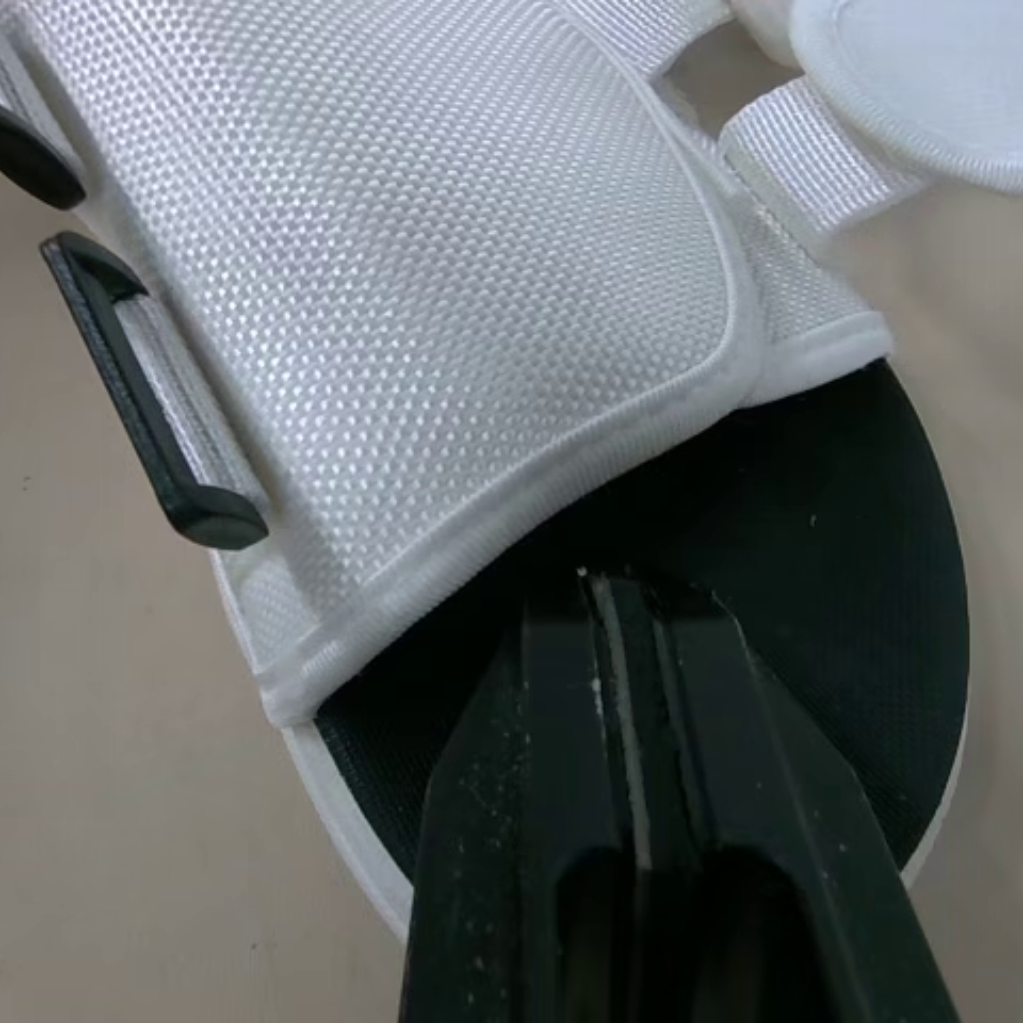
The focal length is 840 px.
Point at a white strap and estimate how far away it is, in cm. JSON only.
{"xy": [804, 165], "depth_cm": 11.6}
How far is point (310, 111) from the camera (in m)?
0.096
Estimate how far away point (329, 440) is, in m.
0.086
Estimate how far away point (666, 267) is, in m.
0.099
